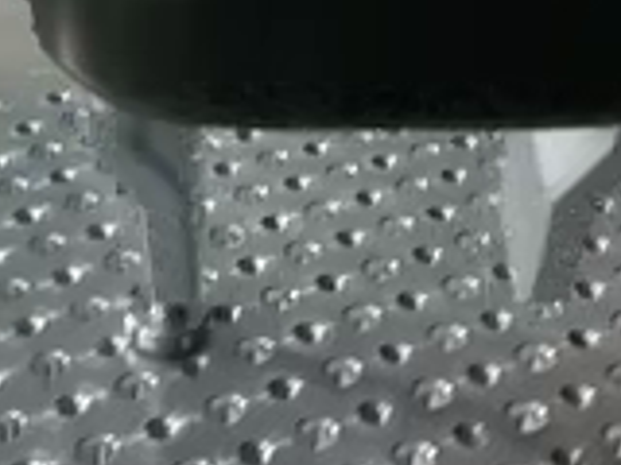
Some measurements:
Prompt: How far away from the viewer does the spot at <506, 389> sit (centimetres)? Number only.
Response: 25.8

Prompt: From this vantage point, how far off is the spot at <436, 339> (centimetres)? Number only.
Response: 27.4

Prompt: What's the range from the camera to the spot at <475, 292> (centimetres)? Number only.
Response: 28.9

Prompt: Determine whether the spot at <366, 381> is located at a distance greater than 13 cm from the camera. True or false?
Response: true

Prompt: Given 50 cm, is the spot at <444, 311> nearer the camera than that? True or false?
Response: true

